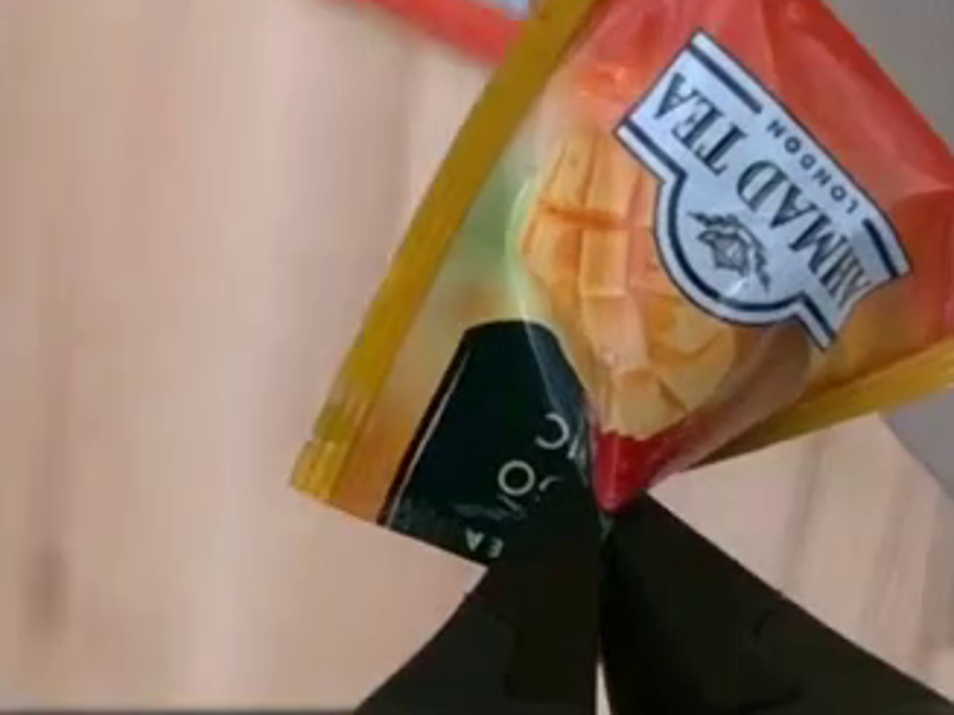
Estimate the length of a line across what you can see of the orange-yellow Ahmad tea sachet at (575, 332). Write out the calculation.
Actual size ≈ 7.1 cm
Edge pixels: (367, 515), (879, 68)
Size in the image = √((879 - 367)² + (515 - 68)²) = 680 px
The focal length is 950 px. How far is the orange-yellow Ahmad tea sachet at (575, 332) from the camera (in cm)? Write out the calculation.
Depth = focal length · actual size / size in the image = 950 · 7.1 / 680 = 9.9 cm
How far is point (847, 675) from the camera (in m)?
0.063
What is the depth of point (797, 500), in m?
0.186
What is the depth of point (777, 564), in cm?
18.8
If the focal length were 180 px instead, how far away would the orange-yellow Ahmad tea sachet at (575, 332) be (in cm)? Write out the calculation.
Depth = focal length · actual size / size in the image = 180 · 7.1 / 680 = 1.9 cm
